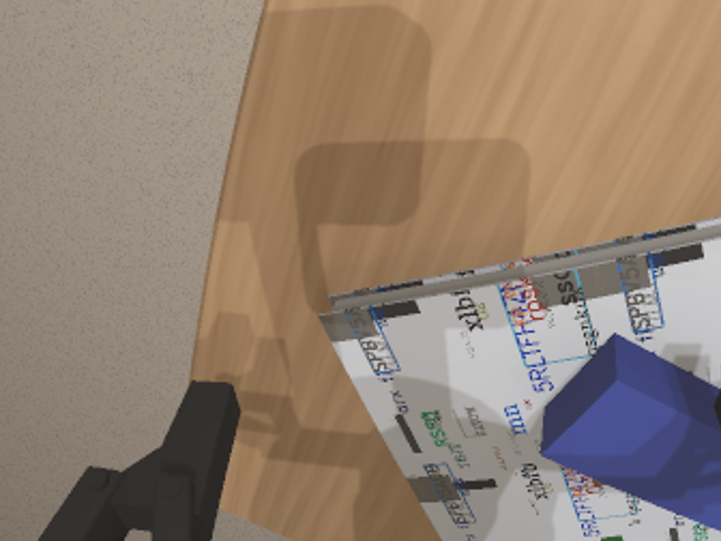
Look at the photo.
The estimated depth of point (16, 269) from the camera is 1.354 m.
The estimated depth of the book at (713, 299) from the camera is 0.142 m.
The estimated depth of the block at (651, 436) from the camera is 0.148 m.
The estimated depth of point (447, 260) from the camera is 0.168 m.
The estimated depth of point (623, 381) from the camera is 0.141 m.
